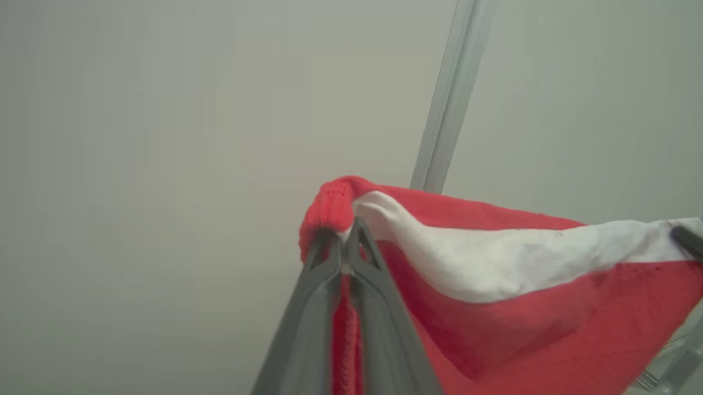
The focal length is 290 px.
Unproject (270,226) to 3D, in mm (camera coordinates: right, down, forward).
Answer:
(-118, 42, 421)

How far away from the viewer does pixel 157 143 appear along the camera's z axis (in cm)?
33.8

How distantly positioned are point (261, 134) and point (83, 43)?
0.20m

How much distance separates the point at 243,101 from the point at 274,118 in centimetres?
4.1

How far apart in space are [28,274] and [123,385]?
217 mm

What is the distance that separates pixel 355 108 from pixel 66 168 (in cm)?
35.4

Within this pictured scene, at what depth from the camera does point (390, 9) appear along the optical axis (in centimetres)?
37.1

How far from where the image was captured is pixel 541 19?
1.250 feet

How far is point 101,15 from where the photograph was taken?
0.28 metres

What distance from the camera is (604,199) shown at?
54.8 cm

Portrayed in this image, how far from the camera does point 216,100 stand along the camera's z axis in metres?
0.35

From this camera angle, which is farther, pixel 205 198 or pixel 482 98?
pixel 482 98

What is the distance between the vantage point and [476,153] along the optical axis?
45.4 cm

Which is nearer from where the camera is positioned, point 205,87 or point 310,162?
point 205,87

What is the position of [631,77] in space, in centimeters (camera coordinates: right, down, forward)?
(46.4, -20.0, 46.6)

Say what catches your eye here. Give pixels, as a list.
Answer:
- garment (504, 262)

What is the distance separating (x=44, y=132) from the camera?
0.29 meters
